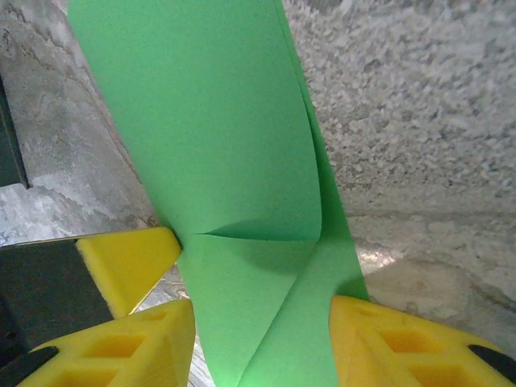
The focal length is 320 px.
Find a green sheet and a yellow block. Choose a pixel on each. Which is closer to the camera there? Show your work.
Green sheet: pixel (199, 78), depth ≈ 9.7 cm
Yellow block: pixel (126, 262), depth ≈ 12.4 cm
Depths: 9.7 < 12.4
Closer to the camera: green sheet
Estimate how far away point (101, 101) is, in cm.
14.6
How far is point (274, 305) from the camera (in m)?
0.114
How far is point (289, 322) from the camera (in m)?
0.112
